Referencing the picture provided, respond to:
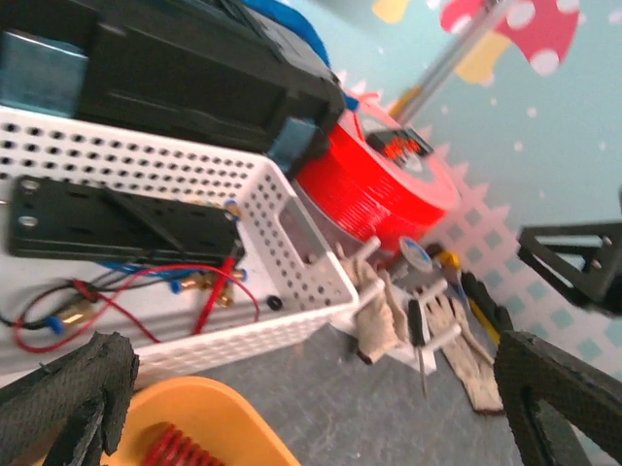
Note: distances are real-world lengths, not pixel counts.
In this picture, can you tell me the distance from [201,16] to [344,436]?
415 mm

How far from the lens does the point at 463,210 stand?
856 mm

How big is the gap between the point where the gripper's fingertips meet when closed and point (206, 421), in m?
0.21

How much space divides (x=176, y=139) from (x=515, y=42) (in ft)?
2.38

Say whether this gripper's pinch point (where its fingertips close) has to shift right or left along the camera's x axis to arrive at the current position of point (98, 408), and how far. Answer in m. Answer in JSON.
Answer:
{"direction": "left", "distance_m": 0.050}

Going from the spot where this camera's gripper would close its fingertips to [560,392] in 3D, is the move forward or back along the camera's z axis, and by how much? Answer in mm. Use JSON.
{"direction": "back", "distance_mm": 24}

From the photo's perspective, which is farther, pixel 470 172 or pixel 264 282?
pixel 470 172

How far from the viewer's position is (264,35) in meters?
0.43

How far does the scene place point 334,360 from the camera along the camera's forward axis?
41.9 centimetres

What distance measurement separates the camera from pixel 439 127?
2.885 ft

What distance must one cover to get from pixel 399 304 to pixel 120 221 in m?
0.38

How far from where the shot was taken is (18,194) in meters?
0.30

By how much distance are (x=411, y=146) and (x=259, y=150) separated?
0.37 meters

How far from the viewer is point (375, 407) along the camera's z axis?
0.41 metres

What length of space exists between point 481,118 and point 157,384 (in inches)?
32.35

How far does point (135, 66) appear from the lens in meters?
0.31

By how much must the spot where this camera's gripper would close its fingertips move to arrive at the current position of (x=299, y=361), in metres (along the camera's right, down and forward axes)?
(-0.018, 0.095, 0.295)

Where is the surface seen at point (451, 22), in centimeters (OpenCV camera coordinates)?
(27.6, -44.0, 76.9)

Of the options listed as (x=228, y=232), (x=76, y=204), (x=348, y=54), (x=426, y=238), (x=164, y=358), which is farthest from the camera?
(x=426, y=238)

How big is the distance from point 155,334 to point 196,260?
0.08 metres

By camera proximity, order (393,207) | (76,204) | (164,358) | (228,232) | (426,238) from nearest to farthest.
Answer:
(164,358) < (76,204) < (228,232) < (393,207) < (426,238)

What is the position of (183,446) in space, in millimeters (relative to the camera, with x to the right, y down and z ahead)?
(-88, 137, 246)

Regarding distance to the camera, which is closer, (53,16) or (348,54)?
(53,16)

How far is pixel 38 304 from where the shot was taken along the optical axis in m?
0.28

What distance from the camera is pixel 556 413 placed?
81 mm

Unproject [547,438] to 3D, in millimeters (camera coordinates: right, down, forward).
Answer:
(49, 43, 79)

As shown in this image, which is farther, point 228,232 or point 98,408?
point 228,232
